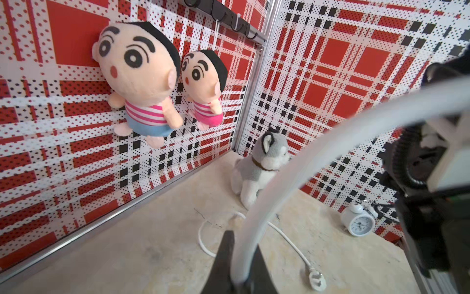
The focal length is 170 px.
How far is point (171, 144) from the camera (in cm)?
51.4
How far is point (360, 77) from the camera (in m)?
0.551
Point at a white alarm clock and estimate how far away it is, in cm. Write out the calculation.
Pixel: (357, 221)
Endpoints: (349, 204), (370, 232)
Size in the image = √((370 - 349)² + (232 - 204)²) = 35 px
True size ≈ 10.7 cm
Depth = focal length · true size / size in the image = 170 · 10.7 / 35 = 52.0 cm
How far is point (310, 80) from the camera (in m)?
0.627
